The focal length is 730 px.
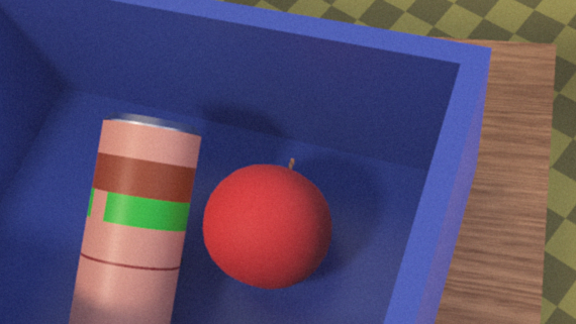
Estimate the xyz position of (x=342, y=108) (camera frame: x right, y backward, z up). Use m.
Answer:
(0.030, -0.405, 0.030)

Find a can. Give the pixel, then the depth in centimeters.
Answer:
(132, 244), 36.7 centimeters

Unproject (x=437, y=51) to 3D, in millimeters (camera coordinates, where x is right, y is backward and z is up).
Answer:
(69, -336, 51)

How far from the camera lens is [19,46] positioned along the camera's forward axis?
1.517 feet

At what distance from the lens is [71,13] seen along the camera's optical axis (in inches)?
16.29

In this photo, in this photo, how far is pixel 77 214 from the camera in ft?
1.525

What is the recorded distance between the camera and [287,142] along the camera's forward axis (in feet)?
1.519

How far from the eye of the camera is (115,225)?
36.8cm

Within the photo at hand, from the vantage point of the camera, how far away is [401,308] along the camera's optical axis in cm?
28.4

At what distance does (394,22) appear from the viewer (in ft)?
1.626

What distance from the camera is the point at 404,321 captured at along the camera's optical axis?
28.2 centimetres
